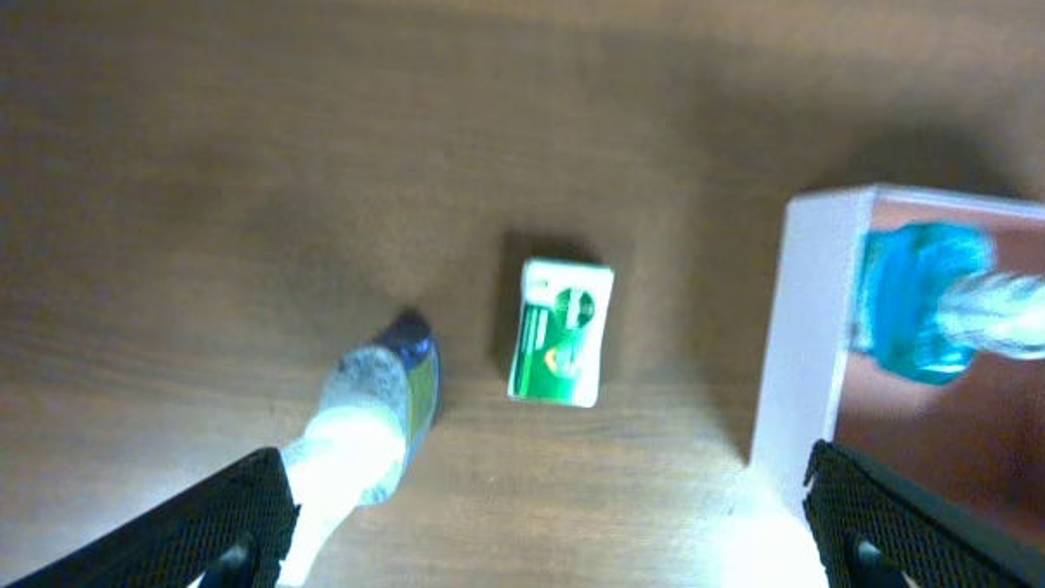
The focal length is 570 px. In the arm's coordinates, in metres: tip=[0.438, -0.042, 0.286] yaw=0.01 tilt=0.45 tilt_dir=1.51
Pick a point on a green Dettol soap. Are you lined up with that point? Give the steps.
Green Dettol soap: pixel (567, 287)
Spot straight below the gripper: (539, 326)
Gap right in the image ≈ 0.017 m
Gap up in the image ≈ 0.025 m
Image right, in the arm's axes = (cos(yaw), sin(yaw)) = (cos(0.01), sin(0.01)) = (1.000, 0.010)
Image up, in the arm's axes = (-sin(yaw), cos(yaw)) = (-0.010, 1.000)
Move = gap right × image right + gap up × image up = 0.017 × (1.000, 0.010) + 0.025 × (-0.010, 1.000) = (0.017, 0.025) m
New position = tip + move = (0.438, -0.042) + (0.017, 0.025) = (0.455, -0.017) m
Length of the move = √(0.017² + 0.025²) = 0.030 m
Lined up (within 0.02 m)? 0.030 ≥ 0.02, so no
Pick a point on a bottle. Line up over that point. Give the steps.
Bottle: pixel (945, 309)
Spot straight below the gripper: (539, 326)
Gap right in the image ≈ 0.176 m
Gap up in the image ≈ 0.020 m
Image right, in the arm's axes = (cos(yaw), sin(yaw)) = (cos(0.01), sin(0.01)) = (1.000, 0.010)
Image up, in the arm's axes = (-sin(yaw), cos(yaw)) = (-0.010, 1.000)
Move = gap right × image right + gap up × image up = 0.176 × (1.000, 0.010) + 0.020 × (-0.010, 1.000) = (0.176, 0.022) m
New position = tip + move = (0.438, -0.042) + (0.176, 0.022) = (0.614, -0.020) m
Length of the move = √(0.176² + 0.022²) = 0.177 m
Lined up before moving (within 0.02 m)? 0.177 ≥ 0.02, so no
